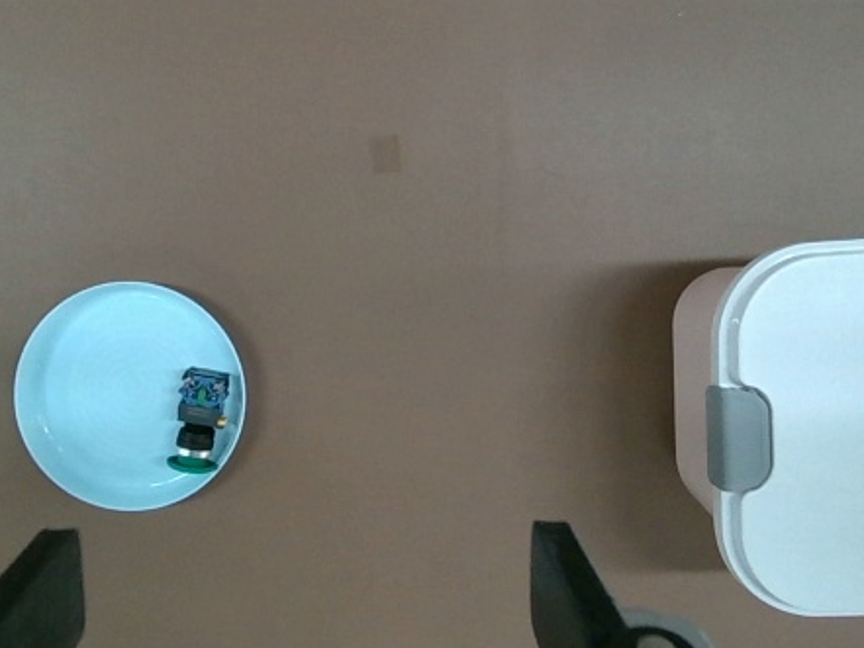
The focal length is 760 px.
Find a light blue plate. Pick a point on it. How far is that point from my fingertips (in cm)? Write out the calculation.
Where the fingertips would meet: at (311, 538), depth ≈ 16.4 cm
Light blue plate: at (102, 365), depth ≈ 61.6 cm
Forward = object depth − fingertip depth = 61.6 − 16.4 = 45.2 cm
Right of the fingertips ≈ -19.8 cm
Down from the fingertips ≈ 3.0 cm
Total distance = √(forward² + right² + down²) = √(45.2² + (-19.8)² + 3.0²) = 49.4 cm
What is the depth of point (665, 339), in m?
0.62
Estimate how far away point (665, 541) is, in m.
0.62
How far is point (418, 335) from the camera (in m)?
0.62
